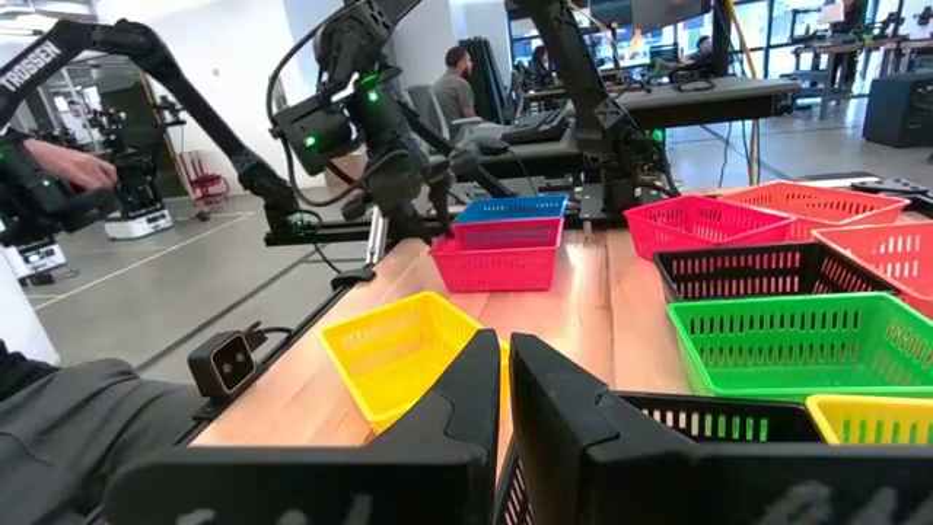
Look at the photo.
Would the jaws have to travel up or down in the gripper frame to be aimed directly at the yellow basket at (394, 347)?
down
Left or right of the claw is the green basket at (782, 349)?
right
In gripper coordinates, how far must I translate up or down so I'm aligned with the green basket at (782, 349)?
down 13.1 cm
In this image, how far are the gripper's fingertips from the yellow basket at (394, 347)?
about 35.5 cm
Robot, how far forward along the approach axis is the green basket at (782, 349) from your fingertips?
about 22.1 cm
